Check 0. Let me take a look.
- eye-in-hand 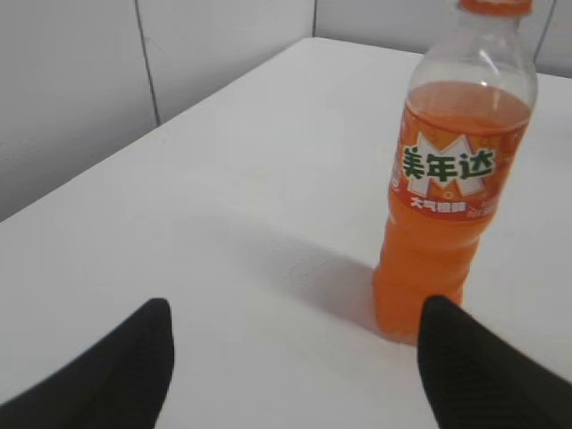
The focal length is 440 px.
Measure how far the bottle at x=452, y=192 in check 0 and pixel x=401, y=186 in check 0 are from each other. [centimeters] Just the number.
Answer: 2.7
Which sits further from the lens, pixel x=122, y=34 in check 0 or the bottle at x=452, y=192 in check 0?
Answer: pixel x=122, y=34 in check 0
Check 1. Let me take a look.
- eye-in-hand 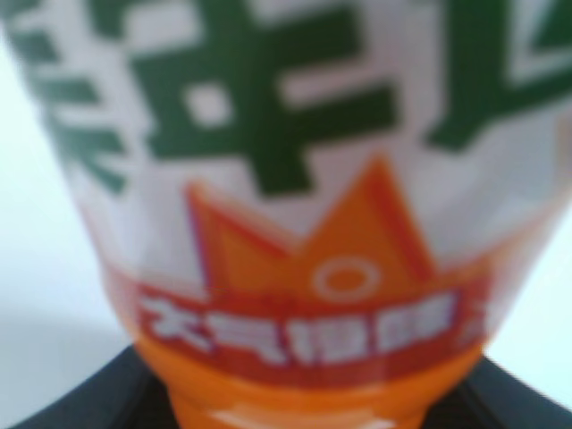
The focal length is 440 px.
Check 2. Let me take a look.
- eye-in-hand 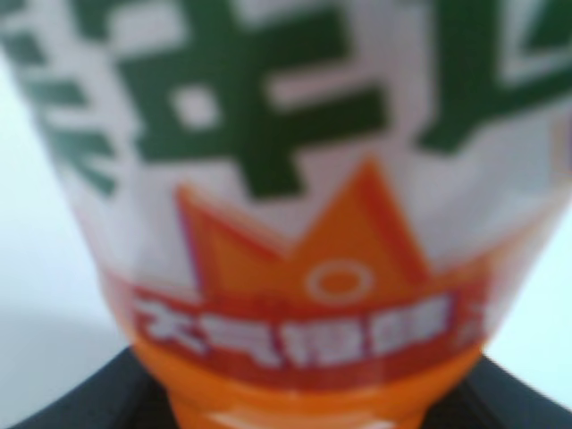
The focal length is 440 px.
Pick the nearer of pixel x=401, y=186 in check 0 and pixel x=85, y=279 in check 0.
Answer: pixel x=401, y=186 in check 0
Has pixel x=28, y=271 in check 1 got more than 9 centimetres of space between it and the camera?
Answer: Yes.
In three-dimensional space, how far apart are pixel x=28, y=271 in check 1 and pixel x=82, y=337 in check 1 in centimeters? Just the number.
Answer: 4.3
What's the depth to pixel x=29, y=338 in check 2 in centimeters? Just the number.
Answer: 18.3
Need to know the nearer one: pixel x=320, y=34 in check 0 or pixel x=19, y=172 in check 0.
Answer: pixel x=19, y=172 in check 0
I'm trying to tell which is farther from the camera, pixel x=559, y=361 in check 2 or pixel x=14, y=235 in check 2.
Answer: pixel x=14, y=235 in check 2
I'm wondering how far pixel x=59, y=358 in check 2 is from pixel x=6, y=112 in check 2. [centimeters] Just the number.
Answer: 17.5
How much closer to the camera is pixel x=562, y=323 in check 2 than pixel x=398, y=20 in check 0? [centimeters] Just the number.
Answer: 59.1
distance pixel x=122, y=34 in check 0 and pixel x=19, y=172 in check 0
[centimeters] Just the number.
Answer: 19.5
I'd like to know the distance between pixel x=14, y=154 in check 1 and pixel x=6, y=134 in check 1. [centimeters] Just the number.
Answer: 2.1
